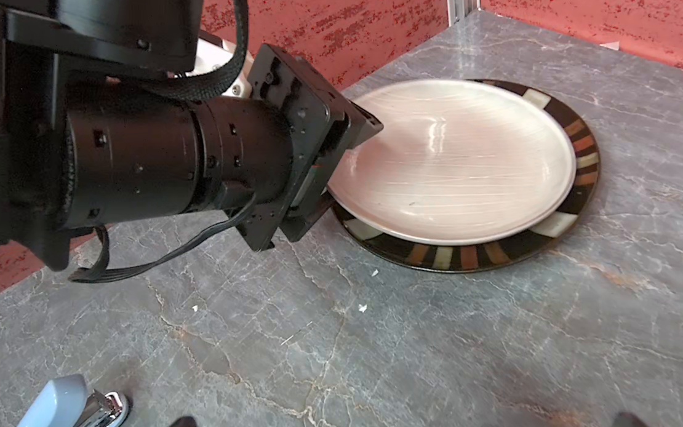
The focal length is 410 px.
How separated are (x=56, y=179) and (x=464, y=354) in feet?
0.73

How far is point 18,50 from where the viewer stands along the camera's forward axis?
0.490ft

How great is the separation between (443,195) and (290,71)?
0.16 m

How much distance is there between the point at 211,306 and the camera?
1.122 ft

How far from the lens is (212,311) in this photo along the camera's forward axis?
338 millimetres

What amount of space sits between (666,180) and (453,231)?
176mm

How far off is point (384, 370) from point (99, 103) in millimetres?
202

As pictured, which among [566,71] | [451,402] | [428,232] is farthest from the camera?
[566,71]

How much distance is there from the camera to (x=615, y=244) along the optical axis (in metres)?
0.27

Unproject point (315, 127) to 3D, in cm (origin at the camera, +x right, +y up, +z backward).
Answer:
(-1.2, 4.3, -22.3)

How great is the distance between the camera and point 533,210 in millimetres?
286

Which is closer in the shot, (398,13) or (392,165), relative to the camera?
(392,165)

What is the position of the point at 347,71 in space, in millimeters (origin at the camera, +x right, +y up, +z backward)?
(12, 183, -572)

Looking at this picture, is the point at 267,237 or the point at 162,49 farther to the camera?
the point at 267,237

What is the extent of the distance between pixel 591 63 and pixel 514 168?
0.653 feet

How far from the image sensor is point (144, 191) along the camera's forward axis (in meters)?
0.17

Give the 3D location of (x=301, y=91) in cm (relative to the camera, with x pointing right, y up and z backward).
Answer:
(-2.0, 6.2, -22.8)

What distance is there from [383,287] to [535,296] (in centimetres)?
10.7

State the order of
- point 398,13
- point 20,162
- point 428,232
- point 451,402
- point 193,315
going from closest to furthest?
point 20,162 < point 451,402 < point 428,232 < point 193,315 < point 398,13

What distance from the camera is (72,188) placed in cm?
15.6

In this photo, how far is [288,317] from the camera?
313mm

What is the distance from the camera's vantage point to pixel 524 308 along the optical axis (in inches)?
10.35

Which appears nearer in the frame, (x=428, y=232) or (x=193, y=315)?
(x=428, y=232)
